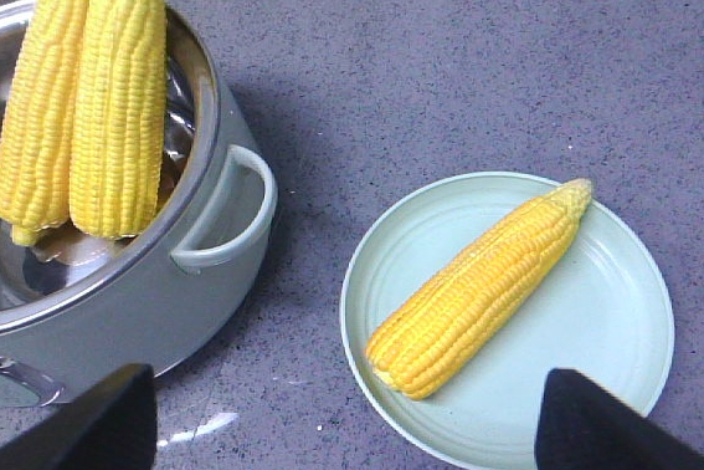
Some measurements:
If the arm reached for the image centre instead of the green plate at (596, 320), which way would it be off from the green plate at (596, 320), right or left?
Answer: Left
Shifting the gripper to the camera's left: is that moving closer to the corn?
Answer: No
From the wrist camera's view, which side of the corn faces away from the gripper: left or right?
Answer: Right
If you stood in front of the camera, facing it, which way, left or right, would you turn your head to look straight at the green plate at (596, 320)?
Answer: Left
